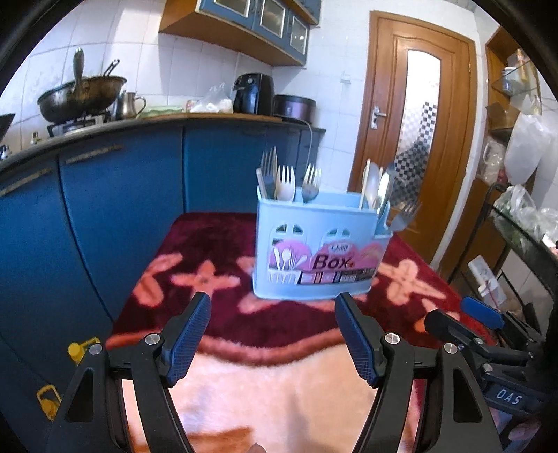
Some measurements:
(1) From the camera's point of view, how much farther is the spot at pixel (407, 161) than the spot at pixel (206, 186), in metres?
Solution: 0.550 metres
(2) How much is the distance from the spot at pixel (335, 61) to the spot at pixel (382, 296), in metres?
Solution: 1.721 metres
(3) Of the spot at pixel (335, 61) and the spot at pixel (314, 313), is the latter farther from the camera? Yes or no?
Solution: no
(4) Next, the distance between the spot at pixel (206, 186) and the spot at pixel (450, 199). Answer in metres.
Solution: 1.617 metres
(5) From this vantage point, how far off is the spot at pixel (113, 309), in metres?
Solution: 0.515 metres
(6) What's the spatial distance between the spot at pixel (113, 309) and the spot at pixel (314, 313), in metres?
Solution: 0.626 metres
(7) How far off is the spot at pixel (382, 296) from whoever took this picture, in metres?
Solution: 0.309 metres
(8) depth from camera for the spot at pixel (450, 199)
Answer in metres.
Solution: 1.184 metres
